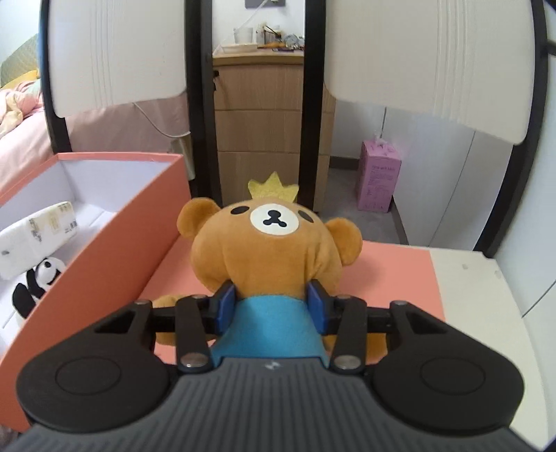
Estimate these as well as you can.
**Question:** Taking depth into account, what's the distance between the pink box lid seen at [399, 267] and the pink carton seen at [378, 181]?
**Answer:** 75.9 cm.

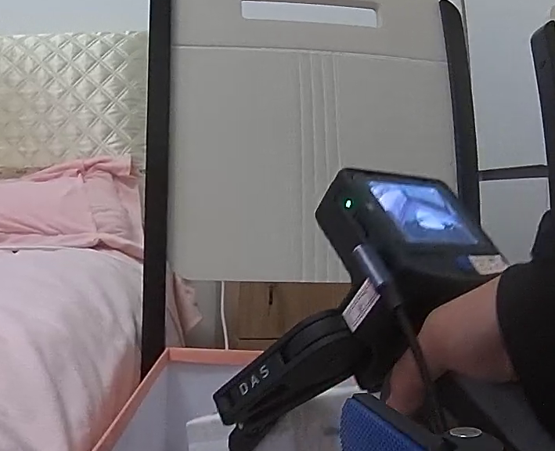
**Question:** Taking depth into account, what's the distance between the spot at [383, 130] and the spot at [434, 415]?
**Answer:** 37.2 cm.

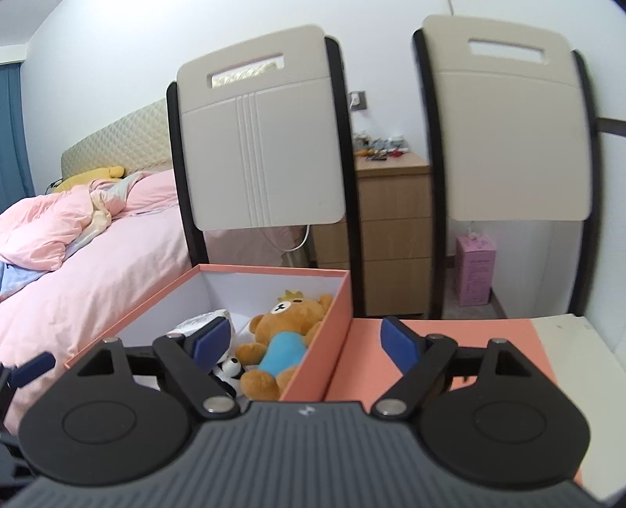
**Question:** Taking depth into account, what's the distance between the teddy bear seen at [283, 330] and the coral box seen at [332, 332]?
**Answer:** 7.8 cm.

